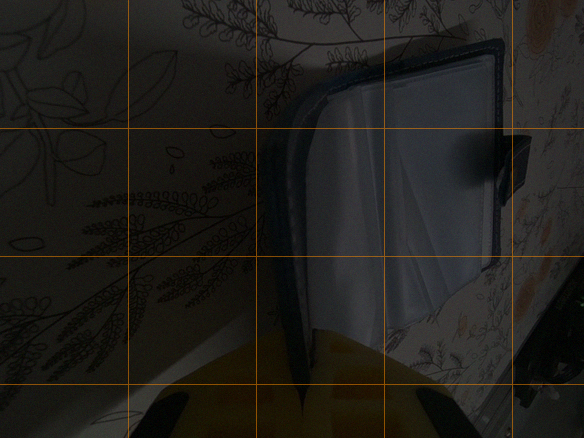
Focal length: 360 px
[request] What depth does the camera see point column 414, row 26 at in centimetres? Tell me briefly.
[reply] 13 centimetres.
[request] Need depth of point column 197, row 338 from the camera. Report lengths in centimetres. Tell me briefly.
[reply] I'd estimate 10 centimetres.
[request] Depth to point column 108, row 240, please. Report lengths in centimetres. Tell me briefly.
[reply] About 8 centimetres.
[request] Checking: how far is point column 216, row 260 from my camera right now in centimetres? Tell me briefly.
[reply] Somewhere near 10 centimetres.
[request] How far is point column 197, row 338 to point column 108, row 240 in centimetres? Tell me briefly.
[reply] My estimate is 4 centimetres.
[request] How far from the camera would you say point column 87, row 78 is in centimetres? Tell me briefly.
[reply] The depth is 7 centimetres.
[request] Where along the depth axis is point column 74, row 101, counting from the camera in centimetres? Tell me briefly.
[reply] Point column 74, row 101 sits about 7 centimetres away.
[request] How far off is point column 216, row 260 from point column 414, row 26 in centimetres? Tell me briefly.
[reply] My estimate is 11 centimetres.
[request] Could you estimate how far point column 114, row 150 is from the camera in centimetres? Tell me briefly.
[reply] Roughly 7 centimetres from the viewpoint.
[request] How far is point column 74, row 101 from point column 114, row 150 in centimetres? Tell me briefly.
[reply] Somewhere around 1 centimetre.
